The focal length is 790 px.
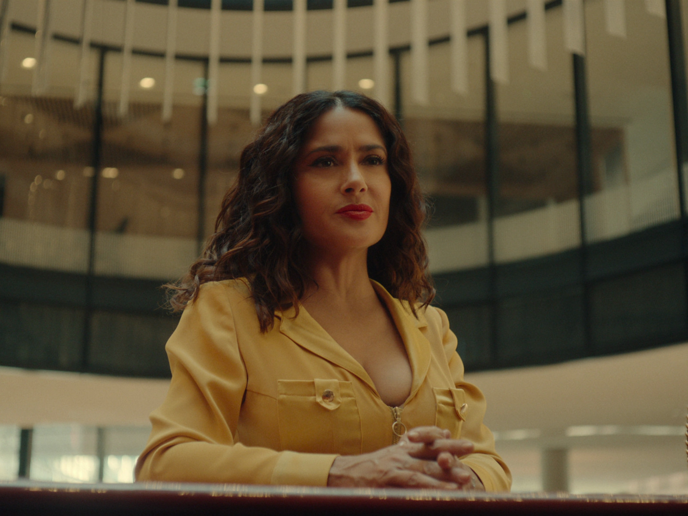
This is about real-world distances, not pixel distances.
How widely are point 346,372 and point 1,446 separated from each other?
13.5 metres

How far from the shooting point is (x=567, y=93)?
1009 cm

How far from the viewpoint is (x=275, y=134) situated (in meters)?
1.94

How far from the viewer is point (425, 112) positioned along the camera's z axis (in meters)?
10.8

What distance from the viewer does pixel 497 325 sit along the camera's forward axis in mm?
9662

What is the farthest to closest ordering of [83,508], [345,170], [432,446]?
[345,170], [432,446], [83,508]

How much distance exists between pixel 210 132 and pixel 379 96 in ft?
15.1

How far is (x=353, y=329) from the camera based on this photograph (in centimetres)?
184

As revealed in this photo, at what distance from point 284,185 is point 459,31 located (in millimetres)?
5509

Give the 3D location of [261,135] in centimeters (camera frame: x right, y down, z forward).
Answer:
(-21, -31, 201)

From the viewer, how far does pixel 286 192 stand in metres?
1.88

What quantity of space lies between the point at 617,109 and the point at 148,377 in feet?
22.1

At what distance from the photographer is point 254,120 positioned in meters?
10.4

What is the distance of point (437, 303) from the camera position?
30.6 ft

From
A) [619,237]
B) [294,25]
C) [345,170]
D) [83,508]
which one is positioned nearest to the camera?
[83,508]

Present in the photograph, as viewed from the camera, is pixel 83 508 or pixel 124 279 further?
pixel 124 279

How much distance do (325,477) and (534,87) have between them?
9.67 m

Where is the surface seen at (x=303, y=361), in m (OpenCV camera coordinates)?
(-0.09, 0.22, 1.67)

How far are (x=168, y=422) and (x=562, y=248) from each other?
8.56 m

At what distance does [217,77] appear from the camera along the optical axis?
453 inches

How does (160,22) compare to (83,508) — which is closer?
(83,508)

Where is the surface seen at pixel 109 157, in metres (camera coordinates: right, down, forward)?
(-3.27, -1.40, 10.84)
